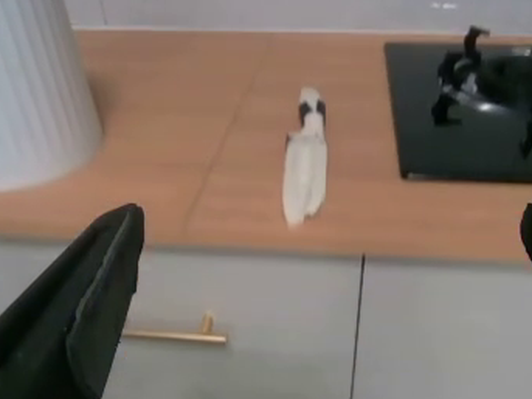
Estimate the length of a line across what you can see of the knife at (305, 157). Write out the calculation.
Physical span ~ 4.2 cm
Opposite edges: (284, 156), (325, 159)
Span in pixels = sqrt((325 - 284)**2 + (159 - 156)**2) = 41 px
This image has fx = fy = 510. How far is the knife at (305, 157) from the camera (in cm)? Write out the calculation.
Depth = focal length * physical span / span in pixels = 510 * 4.2 / 41 = 52.2 cm
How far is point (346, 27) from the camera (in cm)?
90.3
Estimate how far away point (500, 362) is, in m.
0.524
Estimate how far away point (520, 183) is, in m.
0.487
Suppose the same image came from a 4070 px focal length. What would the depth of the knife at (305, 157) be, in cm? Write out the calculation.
Depth = focal length * physical span / span in pixels = 4070 * 4.2 / 41 = 416.9 cm
